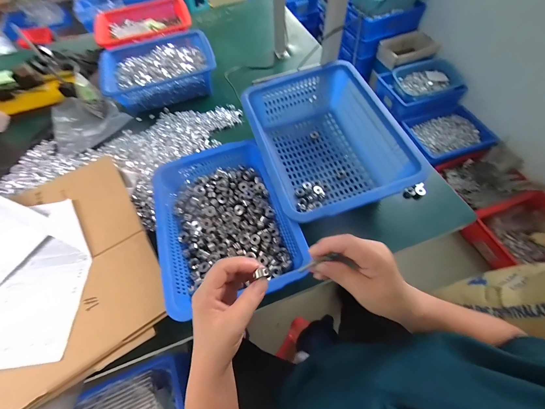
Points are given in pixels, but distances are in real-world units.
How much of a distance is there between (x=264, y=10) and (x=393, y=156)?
3.076 feet

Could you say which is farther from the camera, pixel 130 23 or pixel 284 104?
pixel 130 23

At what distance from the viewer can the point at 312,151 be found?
0.604 metres

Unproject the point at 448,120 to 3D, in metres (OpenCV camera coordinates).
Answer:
(1.055, -0.503, 1.430)

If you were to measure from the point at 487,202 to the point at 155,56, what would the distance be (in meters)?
1.498

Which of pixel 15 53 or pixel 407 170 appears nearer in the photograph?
pixel 407 170

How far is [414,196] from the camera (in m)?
0.518

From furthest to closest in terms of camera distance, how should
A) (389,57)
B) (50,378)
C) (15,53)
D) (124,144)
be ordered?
(389,57), (15,53), (124,144), (50,378)

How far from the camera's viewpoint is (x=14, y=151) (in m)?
0.758

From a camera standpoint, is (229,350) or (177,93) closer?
(229,350)

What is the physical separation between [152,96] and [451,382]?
826 millimetres

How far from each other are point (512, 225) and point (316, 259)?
1.417 m

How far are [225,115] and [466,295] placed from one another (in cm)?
109.6

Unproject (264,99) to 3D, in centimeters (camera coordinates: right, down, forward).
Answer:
(-1.9, -25.6, 57.8)

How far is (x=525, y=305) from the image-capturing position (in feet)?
2.225

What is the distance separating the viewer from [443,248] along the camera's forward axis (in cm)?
127.1

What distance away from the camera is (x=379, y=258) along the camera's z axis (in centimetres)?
25.1

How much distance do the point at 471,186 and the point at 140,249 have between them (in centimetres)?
146.1

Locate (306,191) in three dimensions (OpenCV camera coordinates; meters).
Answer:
(0.077, -0.028, 0.531)

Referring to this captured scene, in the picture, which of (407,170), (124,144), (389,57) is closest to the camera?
(407,170)

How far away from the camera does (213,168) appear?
522 millimetres

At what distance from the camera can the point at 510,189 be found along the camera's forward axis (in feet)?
3.931

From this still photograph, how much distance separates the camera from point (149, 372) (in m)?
0.668
